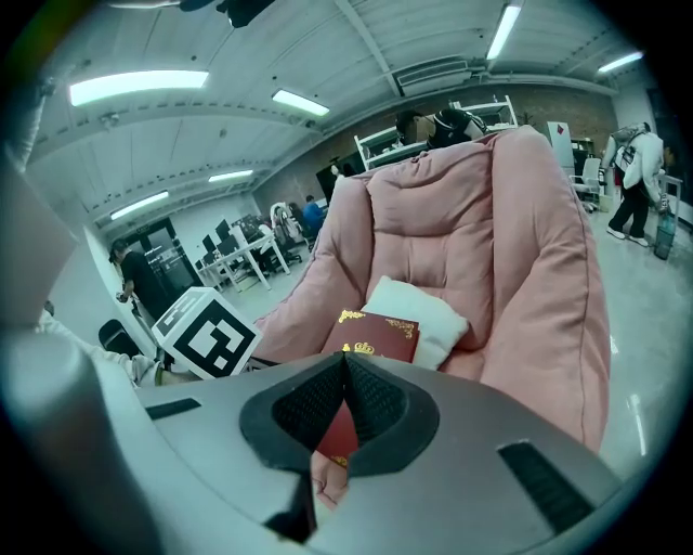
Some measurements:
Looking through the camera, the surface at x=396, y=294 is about 38 centimetres away.
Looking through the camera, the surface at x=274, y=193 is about 439 centimetres away.
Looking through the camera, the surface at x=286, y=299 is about 42 centimetres away.
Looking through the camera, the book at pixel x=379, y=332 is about 29 centimetres away.
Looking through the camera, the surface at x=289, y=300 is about 41 centimetres away.
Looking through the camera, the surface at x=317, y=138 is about 322 centimetres away.
